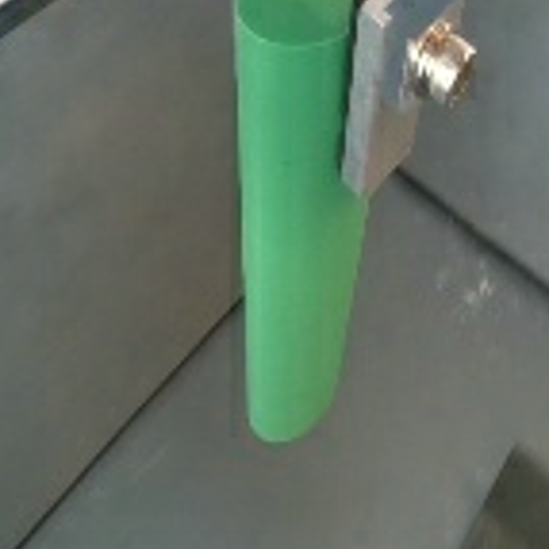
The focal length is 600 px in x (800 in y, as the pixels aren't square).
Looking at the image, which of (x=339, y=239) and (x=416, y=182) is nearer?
(x=339, y=239)

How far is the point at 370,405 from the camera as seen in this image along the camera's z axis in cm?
43.8

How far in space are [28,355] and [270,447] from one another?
0.169m

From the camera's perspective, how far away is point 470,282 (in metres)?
0.482

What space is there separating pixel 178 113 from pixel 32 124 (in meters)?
0.103

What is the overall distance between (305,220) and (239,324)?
0.318m

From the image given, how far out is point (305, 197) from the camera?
0.152 m

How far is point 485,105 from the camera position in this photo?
1.603ft

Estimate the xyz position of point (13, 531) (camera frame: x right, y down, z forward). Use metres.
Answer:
(-0.168, 0.124, 0.395)

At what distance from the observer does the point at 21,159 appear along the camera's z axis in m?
0.389

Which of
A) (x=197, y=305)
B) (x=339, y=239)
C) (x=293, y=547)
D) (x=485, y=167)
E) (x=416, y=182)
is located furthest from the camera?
(x=416, y=182)

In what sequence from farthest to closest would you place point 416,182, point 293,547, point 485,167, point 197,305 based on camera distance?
point 416,182, point 485,167, point 197,305, point 293,547

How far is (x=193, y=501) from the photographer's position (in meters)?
0.412

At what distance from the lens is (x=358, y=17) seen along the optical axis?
0.385ft

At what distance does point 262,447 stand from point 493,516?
156 millimetres

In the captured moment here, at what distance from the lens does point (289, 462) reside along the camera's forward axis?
16.62 inches

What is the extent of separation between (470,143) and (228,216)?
0.206 m

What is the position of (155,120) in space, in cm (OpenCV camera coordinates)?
(-8.6, -8.4, 43.5)

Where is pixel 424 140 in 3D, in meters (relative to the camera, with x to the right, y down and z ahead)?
(0.130, -0.088, 0.516)

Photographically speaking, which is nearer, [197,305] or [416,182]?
[197,305]

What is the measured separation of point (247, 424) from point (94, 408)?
0.351ft

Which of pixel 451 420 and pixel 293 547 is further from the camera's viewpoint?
pixel 451 420

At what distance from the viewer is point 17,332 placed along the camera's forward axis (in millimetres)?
391
